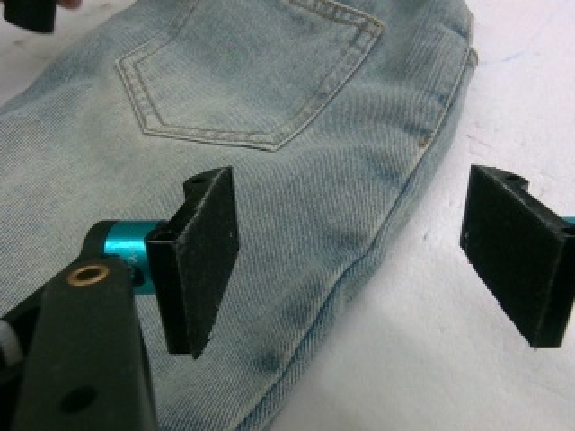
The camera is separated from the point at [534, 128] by one hundred ninety-two millimetres.
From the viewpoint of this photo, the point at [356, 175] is one hundred sixty-one millimetres away.
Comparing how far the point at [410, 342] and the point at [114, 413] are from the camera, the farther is the point at [410, 342].
